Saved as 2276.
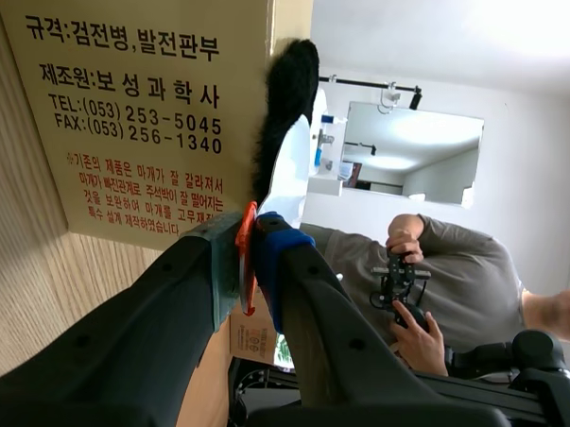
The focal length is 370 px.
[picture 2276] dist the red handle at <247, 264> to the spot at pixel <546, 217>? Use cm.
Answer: 292.6 cm
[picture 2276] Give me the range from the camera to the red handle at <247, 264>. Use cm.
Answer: 10.6 cm
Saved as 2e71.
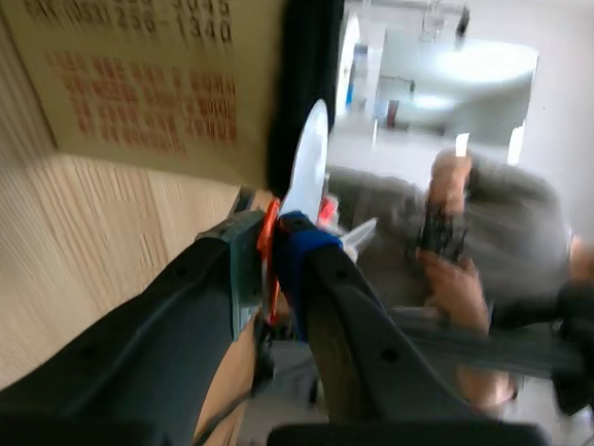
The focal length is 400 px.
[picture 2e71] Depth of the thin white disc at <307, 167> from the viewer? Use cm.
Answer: 15.0 cm
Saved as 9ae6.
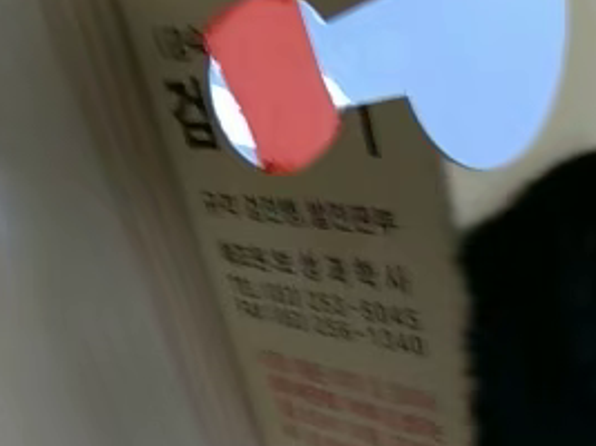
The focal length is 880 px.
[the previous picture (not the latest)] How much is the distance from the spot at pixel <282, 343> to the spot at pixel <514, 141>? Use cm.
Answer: 222.3 cm
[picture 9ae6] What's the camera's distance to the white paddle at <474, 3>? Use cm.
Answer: 19.2 cm
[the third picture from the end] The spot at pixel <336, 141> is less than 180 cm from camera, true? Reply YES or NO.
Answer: NO
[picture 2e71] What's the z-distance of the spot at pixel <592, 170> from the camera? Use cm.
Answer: 234.7 cm
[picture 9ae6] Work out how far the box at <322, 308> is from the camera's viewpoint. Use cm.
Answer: 24.3 cm
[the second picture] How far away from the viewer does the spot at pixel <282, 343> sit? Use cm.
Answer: 86.1 cm
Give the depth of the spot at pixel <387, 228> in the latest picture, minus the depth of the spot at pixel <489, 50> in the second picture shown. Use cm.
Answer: -214.9 cm
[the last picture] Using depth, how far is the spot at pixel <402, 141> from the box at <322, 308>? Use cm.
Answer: 6.5 cm
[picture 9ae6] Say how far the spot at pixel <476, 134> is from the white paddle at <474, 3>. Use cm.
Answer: 2.9 cm
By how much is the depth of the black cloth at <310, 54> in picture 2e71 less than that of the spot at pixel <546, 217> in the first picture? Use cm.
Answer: 231.9 cm
